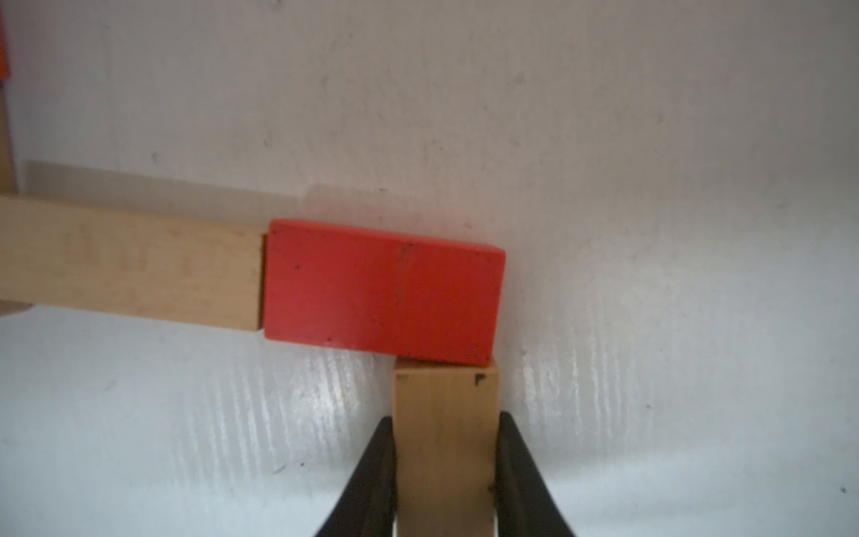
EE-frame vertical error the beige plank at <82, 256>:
55 mm up
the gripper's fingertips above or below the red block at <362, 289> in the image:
below
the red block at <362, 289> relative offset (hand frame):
20 mm to the left / 46 mm up / 6 mm forward
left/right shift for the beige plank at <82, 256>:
92 mm to the left
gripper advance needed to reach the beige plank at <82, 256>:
7 mm
